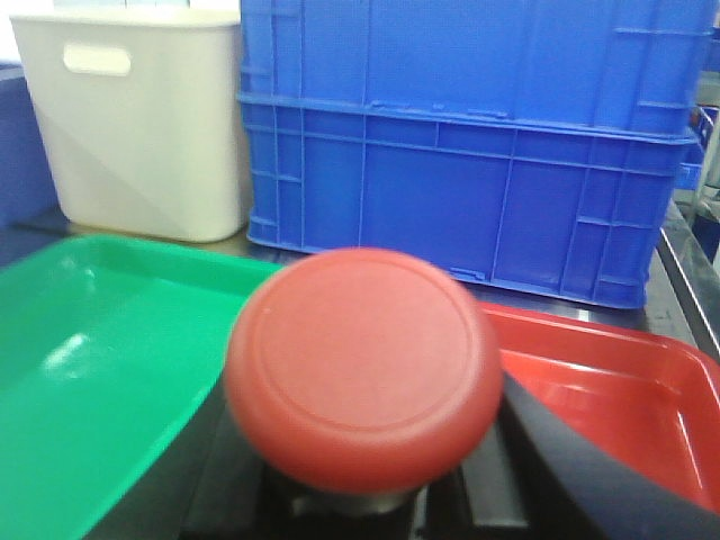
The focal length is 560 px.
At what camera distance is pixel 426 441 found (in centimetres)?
6.6

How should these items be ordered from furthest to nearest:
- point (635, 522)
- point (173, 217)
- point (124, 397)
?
point (173, 217) → point (124, 397) → point (635, 522)

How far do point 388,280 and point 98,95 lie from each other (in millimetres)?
561

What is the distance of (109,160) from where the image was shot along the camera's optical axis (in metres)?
0.591

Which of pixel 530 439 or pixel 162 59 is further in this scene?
pixel 162 59

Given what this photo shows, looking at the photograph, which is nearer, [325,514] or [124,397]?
[325,514]

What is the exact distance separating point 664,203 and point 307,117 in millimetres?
328

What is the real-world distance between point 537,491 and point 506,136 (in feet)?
1.474

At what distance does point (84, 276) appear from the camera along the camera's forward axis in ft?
1.774

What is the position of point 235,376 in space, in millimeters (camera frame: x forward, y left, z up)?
(73, 16, -16)

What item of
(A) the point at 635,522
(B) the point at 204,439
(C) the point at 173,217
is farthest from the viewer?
(C) the point at 173,217

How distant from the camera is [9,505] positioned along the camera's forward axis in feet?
1.007

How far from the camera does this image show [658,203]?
0.478 metres

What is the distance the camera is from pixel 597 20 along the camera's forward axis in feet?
1.434

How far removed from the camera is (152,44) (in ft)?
1.692

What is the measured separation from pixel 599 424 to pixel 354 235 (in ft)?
0.957

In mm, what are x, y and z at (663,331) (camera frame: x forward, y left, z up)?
(476, -260, -67)

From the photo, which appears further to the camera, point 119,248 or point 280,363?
point 119,248

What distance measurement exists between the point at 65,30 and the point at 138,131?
110mm

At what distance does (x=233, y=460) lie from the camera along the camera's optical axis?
0.265ft

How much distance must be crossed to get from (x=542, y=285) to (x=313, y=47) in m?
0.312

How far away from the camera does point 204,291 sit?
0.523m

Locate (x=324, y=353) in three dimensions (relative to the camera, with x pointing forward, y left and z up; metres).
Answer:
(0.075, 0.005, -0.014)
